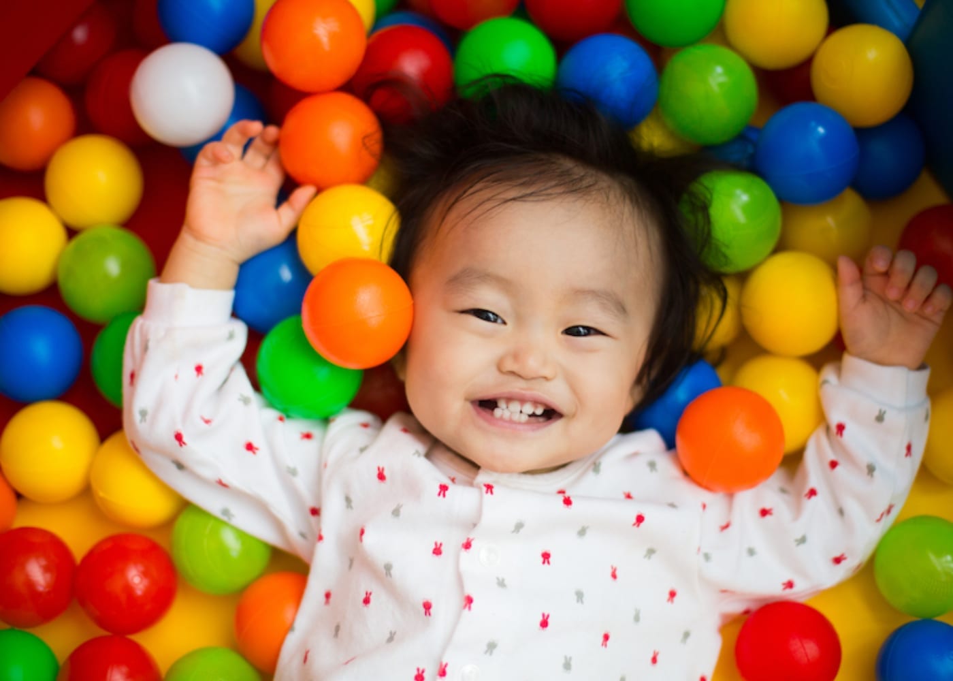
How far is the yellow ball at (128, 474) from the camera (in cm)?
84.0
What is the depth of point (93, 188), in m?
0.89
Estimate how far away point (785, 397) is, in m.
0.84
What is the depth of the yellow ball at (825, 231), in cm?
86.9
